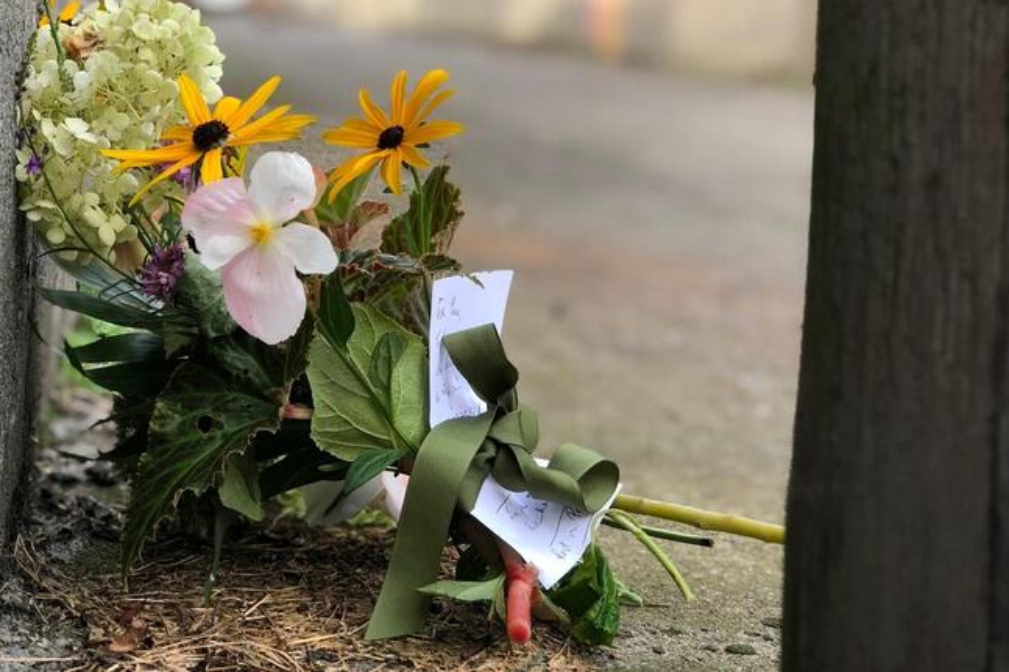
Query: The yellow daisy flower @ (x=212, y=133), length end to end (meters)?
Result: 0.087 meters
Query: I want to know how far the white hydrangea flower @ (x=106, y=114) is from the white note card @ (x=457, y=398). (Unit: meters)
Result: 0.198 meters
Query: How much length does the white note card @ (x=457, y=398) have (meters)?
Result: 0.141 meters
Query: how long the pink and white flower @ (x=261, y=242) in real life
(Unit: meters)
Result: 0.075 meters
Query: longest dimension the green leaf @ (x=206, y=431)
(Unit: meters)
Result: 0.127 meters
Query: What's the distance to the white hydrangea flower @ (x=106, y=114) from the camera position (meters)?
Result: 0.927 meters
